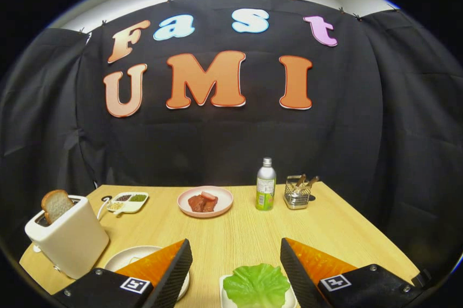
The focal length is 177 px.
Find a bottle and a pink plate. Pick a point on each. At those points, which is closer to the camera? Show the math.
Bottle: at (266, 185), depth ≈ 55.3 cm
Pink plate: at (185, 203), depth ≈ 62.9 cm
Comparison: 55.3 < 62.9
Closer: bottle
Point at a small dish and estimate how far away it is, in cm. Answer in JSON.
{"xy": [130, 202], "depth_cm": 58.9}
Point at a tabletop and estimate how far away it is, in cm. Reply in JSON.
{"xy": [231, 232], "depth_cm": 48.3}
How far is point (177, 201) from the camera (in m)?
0.609
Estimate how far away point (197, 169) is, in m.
0.886
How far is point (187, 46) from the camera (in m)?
0.628
